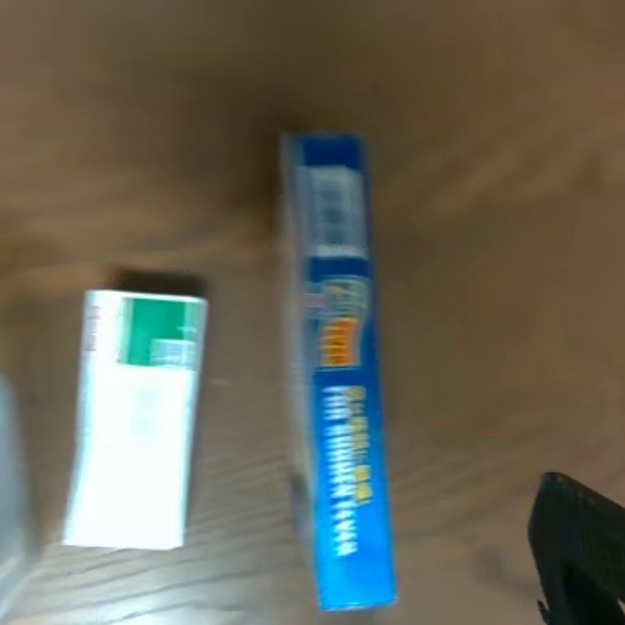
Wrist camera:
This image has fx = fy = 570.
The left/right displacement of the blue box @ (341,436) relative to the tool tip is 29 mm right.
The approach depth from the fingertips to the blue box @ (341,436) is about 92 mm.
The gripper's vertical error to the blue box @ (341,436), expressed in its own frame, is 53 mm down.
